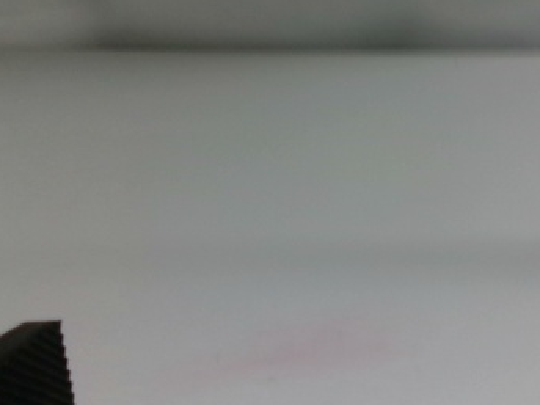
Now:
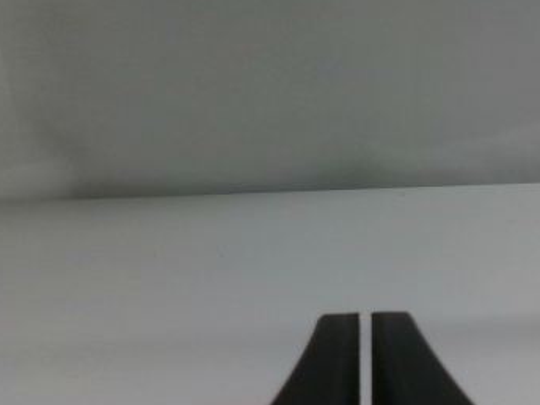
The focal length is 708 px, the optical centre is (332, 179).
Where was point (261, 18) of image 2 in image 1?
out of view
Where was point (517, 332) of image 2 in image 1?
out of view
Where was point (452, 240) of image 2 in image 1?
[507, 132]
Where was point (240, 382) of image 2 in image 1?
[284, 303]
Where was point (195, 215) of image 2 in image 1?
[228, 79]
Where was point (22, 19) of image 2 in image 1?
out of view
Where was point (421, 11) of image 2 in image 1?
out of view
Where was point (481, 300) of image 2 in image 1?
[534, 217]
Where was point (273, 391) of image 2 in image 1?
[317, 317]
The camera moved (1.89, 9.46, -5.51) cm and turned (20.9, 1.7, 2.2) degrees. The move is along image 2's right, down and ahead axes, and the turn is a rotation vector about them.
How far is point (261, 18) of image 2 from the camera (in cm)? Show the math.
In image 1: out of view, so can't triangulate
Estimated depth ≈ 55.1 cm
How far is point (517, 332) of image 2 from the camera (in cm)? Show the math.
In image 1: out of view, so can't triangulate
Estimated depth ≈ 42.7 cm
